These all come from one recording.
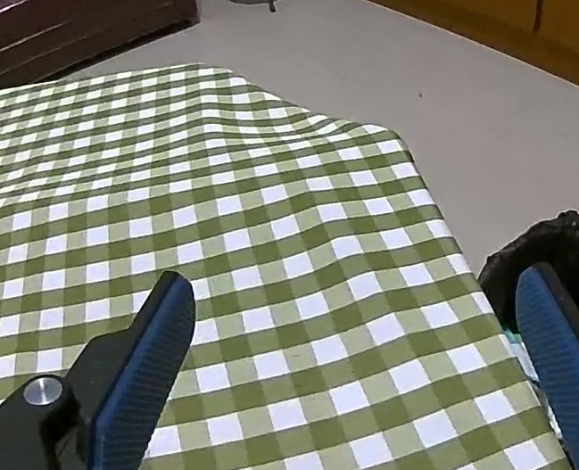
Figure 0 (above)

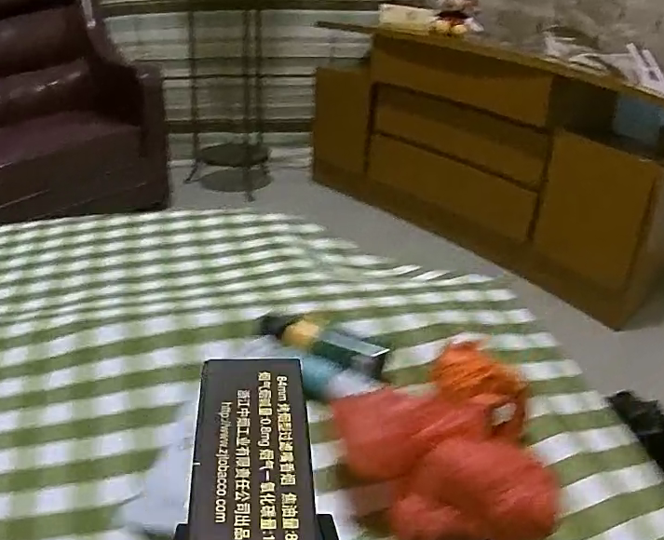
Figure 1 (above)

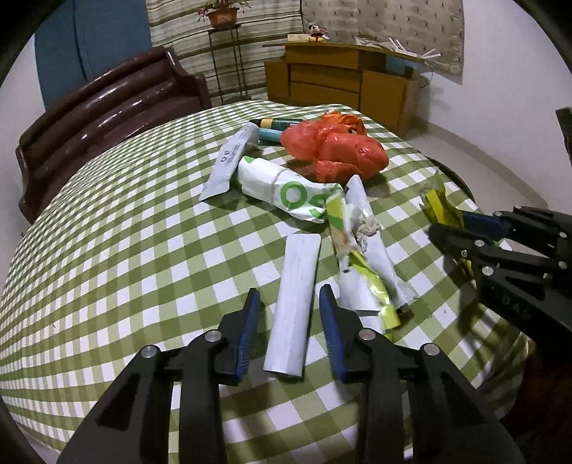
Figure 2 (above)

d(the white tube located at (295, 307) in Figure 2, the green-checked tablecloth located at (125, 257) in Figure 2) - 14.3 centimetres
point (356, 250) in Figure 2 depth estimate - 11.3 centimetres
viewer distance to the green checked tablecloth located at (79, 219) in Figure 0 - 31.1 centimetres
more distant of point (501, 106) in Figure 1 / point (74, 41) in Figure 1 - point (74, 41) in Figure 1
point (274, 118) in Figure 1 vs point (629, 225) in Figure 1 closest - point (629, 225) in Figure 1
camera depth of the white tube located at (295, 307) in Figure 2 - 10.1 centimetres
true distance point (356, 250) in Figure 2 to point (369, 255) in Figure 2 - 0.8 centimetres
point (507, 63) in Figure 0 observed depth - 144.7 centimetres
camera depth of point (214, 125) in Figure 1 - 211.1 centimetres
